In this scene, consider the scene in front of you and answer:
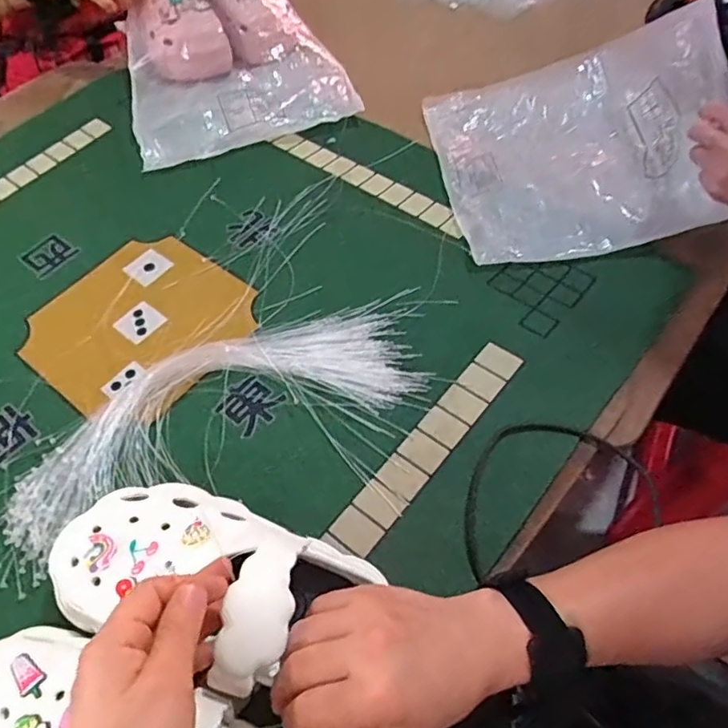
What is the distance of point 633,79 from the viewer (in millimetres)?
713

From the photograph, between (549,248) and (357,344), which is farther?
(549,248)

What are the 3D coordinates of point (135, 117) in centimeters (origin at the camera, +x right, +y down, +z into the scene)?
(-30.6, -33.0, 78.7)

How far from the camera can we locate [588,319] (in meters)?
0.598

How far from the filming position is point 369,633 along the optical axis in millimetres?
306

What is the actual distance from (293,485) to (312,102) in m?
0.552

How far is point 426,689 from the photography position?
0.292 metres

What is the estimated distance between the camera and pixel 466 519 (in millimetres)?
484

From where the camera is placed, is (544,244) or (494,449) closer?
(494,449)

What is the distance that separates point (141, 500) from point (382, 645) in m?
0.238

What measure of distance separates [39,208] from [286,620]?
64.9 centimetres

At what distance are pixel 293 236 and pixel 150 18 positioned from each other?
0.467 m

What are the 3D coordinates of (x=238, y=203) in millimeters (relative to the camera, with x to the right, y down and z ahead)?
(-155, -198, 723)

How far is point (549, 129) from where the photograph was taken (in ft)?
2.492

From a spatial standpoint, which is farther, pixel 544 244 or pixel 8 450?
pixel 544 244

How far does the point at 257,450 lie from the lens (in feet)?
1.749

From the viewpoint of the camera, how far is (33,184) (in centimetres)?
76.9

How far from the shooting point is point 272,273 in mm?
647

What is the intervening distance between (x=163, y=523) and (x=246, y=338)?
0.216 meters

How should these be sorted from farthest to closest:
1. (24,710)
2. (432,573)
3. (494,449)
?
(494,449), (432,573), (24,710)

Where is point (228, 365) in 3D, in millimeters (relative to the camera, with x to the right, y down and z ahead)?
(-133, 1, 570)

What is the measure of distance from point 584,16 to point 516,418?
2.422ft

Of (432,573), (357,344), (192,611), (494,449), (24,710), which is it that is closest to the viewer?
(192,611)
